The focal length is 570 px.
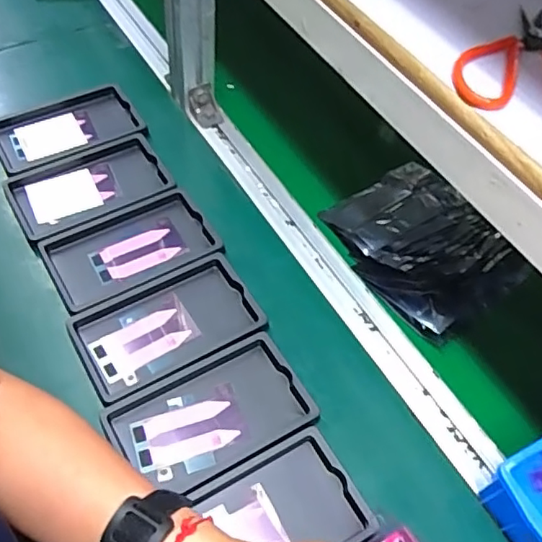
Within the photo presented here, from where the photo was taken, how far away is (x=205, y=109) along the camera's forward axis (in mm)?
683

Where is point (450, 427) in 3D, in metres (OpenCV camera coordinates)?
(0.154, 0.135, 0.495)

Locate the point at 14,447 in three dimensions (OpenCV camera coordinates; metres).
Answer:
(-0.168, 0.115, 0.364)

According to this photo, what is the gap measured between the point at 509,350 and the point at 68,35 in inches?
25.59

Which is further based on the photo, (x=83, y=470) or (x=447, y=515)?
(x=447, y=515)

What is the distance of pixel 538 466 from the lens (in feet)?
1.527

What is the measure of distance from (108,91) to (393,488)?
1.742 feet

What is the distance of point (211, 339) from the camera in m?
0.507

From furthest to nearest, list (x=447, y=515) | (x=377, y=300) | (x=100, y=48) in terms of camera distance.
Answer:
(x=100, y=48) → (x=377, y=300) → (x=447, y=515)

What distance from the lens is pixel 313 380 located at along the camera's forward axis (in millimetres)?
511

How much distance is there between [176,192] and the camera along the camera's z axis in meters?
0.595

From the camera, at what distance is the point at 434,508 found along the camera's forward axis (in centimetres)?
45.0

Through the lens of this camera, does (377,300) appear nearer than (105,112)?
Yes

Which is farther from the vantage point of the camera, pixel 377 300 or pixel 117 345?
pixel 377 300

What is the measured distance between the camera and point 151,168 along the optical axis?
0.632m

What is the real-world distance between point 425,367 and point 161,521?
0.937 feet

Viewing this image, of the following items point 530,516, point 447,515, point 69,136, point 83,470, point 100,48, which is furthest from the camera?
point 100,48

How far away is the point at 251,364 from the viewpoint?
500 millimetres

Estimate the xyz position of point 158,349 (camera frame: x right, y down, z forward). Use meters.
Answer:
(-0.100, 0.070, 0.505)

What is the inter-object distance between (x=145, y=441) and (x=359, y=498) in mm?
174

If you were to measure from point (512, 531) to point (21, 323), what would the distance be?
43.7 cm

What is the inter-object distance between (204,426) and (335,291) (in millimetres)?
190

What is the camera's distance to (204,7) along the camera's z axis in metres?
0.601
